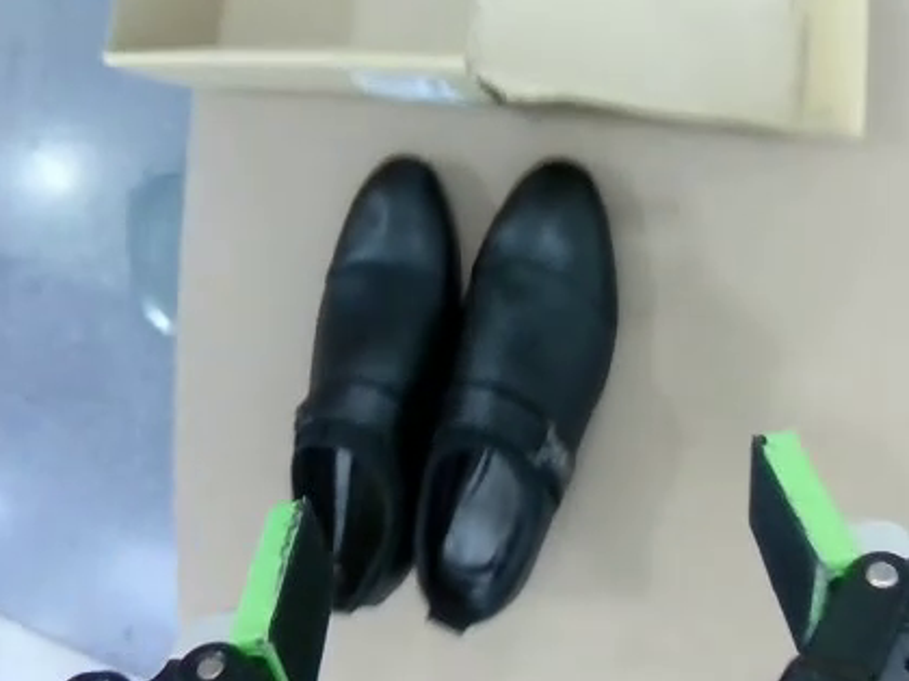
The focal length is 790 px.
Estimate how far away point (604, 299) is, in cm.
43.2
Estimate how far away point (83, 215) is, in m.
1.65
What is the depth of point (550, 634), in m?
0.49
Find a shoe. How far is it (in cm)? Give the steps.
Location: (539, 327)
Endpoints: (469, 626), (577, 167)
Size in pixels = √((577 − 469)² + (626 − 167)²) = 472 px
True size ≈ 26.5 cm
Distance from the camera = focal length × true size ÷ size in pixels = 790 × 26.5 ÷ 472 = 44.4 cm
